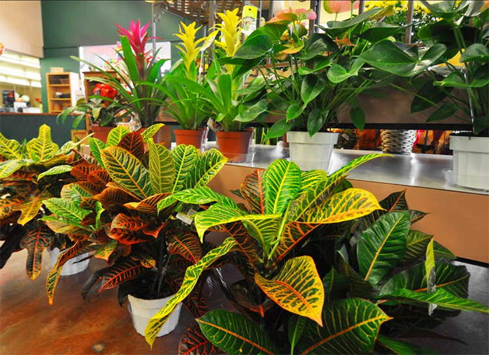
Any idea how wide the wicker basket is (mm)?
175 mm.
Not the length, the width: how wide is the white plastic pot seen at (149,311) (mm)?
147 mm.
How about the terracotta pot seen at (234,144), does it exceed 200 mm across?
No.
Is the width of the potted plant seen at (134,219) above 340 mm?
Yes.
